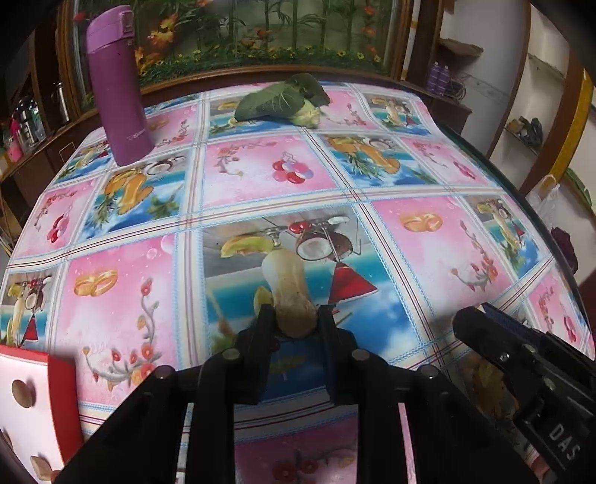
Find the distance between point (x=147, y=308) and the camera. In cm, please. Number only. 12.6
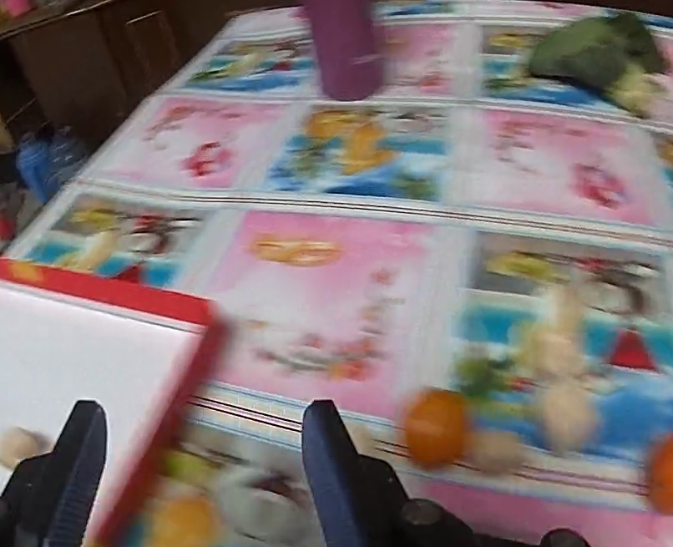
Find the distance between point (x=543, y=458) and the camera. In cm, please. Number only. 19.5
